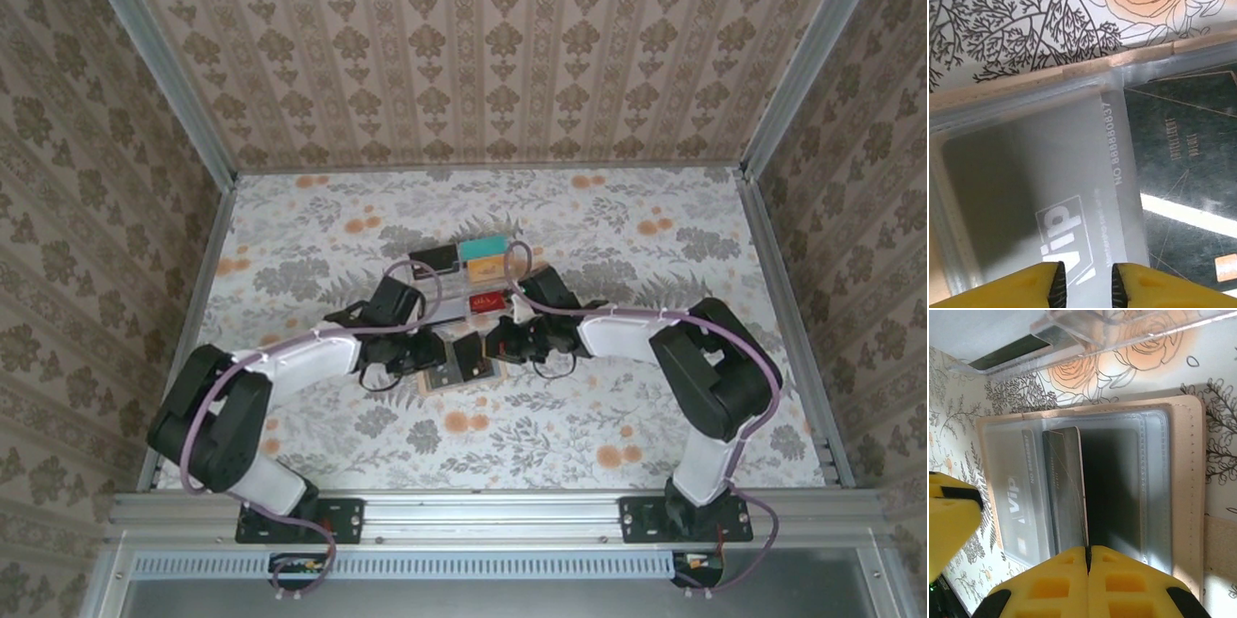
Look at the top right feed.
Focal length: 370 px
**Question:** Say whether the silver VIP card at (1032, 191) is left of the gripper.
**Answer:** Yes

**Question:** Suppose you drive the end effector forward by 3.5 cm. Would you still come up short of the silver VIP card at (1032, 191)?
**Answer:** No

